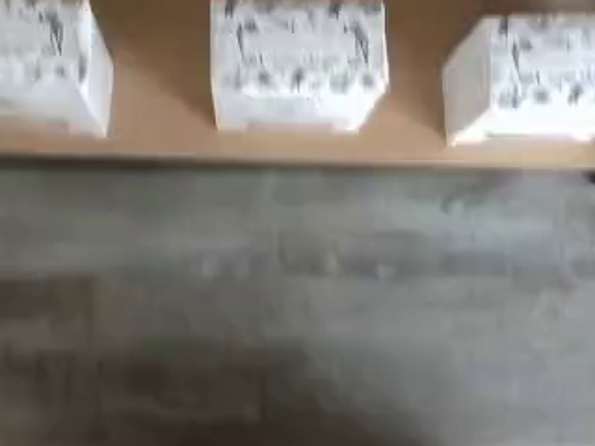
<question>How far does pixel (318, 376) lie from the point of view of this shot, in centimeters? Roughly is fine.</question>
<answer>101 cm</answer>
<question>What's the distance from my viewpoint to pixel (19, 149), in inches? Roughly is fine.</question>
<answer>37 in</answer>
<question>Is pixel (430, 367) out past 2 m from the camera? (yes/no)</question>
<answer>No</answer>
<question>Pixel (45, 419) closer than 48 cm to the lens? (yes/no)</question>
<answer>No</answer>
